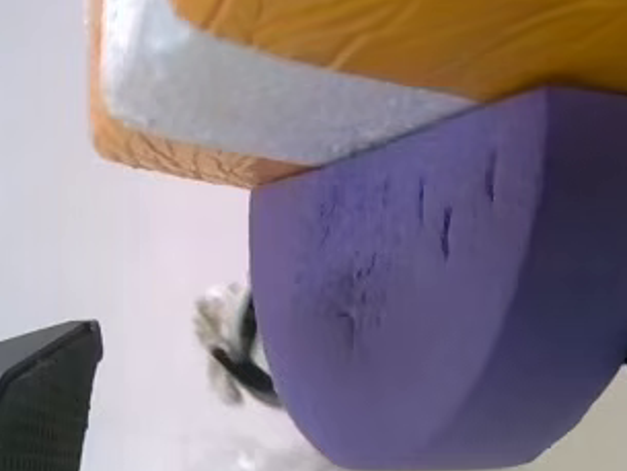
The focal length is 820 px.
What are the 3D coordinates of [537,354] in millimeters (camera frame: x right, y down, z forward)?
(22, 12, 82)

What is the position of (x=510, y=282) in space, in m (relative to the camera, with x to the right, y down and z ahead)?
(0.019, 0.005, 0.077)

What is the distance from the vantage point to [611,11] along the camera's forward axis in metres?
0.065

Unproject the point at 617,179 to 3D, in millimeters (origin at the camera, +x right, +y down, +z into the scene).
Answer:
(28, -5, 77)

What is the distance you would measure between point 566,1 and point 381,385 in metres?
0.053

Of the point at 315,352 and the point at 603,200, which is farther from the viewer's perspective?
the point at 315,352

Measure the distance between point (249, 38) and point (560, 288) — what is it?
0.037 meters

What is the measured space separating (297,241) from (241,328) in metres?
0.294

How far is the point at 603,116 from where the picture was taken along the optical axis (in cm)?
7.6

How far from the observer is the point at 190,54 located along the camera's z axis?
0.240 feet

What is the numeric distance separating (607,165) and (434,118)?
0.062ft

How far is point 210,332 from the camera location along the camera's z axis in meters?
0.436

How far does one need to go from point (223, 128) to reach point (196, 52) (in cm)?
2.3

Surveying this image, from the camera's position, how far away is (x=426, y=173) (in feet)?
0.294

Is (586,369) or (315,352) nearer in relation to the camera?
(586,369)

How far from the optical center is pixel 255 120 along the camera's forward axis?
0.091m

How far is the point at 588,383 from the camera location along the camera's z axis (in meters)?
0.087

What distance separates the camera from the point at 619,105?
0.076 meters

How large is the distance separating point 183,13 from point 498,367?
1.77 inches

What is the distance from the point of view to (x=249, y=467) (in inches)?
18.44
